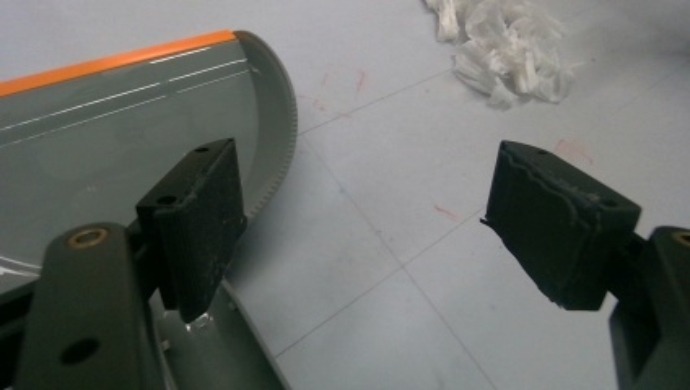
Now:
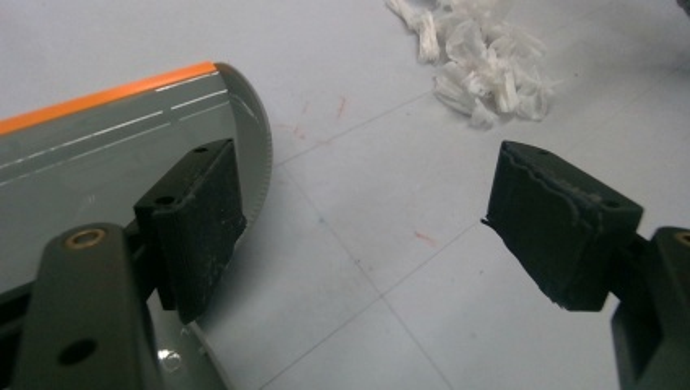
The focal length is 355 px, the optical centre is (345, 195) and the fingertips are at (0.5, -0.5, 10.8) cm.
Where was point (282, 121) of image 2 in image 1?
[301, 91]
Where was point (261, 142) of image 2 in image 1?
[284, 112]
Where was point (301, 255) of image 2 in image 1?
[322, 224]
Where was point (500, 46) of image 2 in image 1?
[521, 26]
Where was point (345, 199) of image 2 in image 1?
[366, 170]
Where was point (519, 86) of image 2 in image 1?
[539, 68]
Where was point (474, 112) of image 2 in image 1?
[493, 92]
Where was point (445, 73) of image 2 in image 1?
[464, 52]
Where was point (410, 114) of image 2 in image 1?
[430, 91]
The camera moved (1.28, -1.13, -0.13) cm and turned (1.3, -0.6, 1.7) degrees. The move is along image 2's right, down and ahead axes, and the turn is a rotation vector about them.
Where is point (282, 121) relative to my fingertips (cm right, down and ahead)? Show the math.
In image 1: (301, 91)
Lens distortion: small
Corrected for the turn = (301, 91) rotated by (-1.3, 0.6, -1.7) degrees = (302, 101)
Shift in x = 302 - 282 = 20 px
Pixels from centre = 302 - 345 = -43 px
Depth = (focal length * move right - pixels from centre * move ahead) / shift = (355 * 1.28 - (-43) * (-0.13)) / 20 = (454.4 - 5.59) / 20 = 448.81 / 20 = 22.4 cm
Right of the camera = (x - centre x) * depth / focal length = (282 - 345) * 22.4 / 355 = -4.0 cm
Down from the camera = (y - centre y) * depth / focal length = (121 - 195) * 22.4 / 355 = -4.7 cm
From the fingertips = (right, down, depth) - fingertips = (-4.0, -4.7, 22.4) - (0.5, -0.5, 10.8) = (-4.5, -4.2, 11.6) cm
Would the fingertips close on that exact spot? no
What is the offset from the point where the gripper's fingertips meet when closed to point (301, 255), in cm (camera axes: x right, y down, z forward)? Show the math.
In image 1: (322, 224)
Lens distortion: small
Corrected for the turn = (322, 224) rotated by (-1.3, 0.6, -1.7) degrees = (327, 233)
Shift in x = 327 - 301 = 26 px
Pixels from centre = 327 - 345 = -18 px
Depth = (focal length * move right - pixels from centre * move ahead) / shift = (355 * 1.28 - (-18) * (-0.13)) / 26 = (454.4 - 2.34) / 26 = 452.06 / 26 = 17.4 cm
Right of the camera = (x - centre x) * depth / focal length = (301 - 345) * 17.4 / 355 = -2.2 cm
Down from the camera = (y - centre y) * depth / focal length = (255 - 195) * 17.4 / 355 = 2.9 cm
From the fingertips = (right, down, depth) - fingertips = (-2.2, 2.9, 17.4) - (0.5, -0.5, 10.8) = (-2.7, 3.4, 6.6) cm
Would the fingertips close on that exact spot? no
